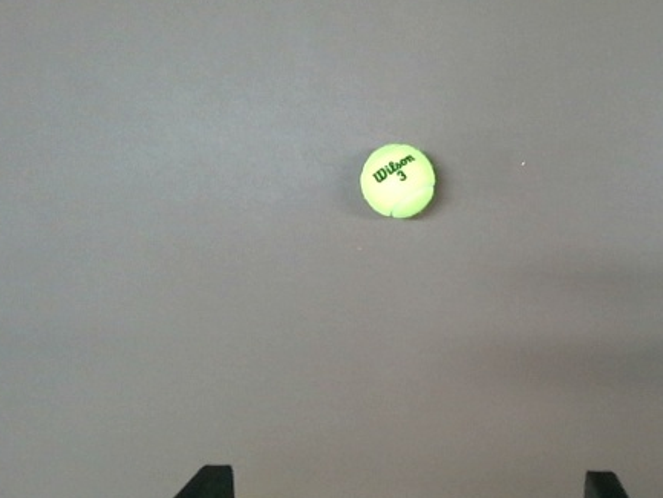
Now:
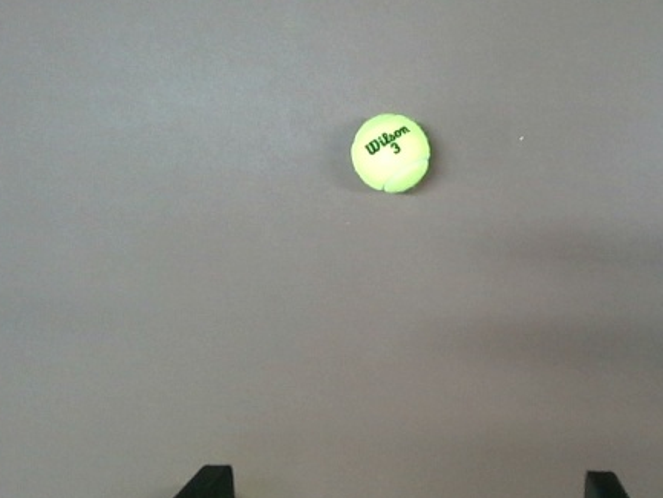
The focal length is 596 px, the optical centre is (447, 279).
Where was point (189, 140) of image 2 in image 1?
[208, 174]
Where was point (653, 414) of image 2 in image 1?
[662, 429]
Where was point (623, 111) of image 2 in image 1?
[620, 134]
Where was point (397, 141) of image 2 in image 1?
[403, 169]
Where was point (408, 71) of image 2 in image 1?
[413, 103]
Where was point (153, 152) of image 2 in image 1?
[176, 186]
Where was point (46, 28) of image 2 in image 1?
[78, 75]
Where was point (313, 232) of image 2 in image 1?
[326, 258]
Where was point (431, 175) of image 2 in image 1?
[436, 201]
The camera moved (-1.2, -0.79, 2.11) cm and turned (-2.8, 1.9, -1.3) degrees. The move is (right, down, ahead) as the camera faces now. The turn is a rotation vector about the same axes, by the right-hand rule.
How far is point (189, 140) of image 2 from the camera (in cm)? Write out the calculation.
In image 1: (208, 174)
Lens distortion: small
Corrected for the turn = (208, 174) rotated by (2.8, -1.9, 1.3) degrees = (185, 136)
Shift in x = 185 - 189 = -4 px, too small to triangulate
Estimated depth ≈ 56.0 cm
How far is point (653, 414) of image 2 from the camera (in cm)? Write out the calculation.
In image 1: (662, 429)
Lens distortion: small
Corrected for the turn = (662, 429) rotated by (2.8, -1.9, 1.3) degrees = (635, 401)
Shift in x = 635 - 653 = -18 px
Pixels from centre = 635 - 447 = 188 px
Depth = (focal length × move right - pixels from centre × move ahead) / shift = (596 × (-1.2) - 188 × 2.11) / (-18) = (-715.2 - 396.68) / (-18) = -1111.88 / (-18) = 61.8 cm
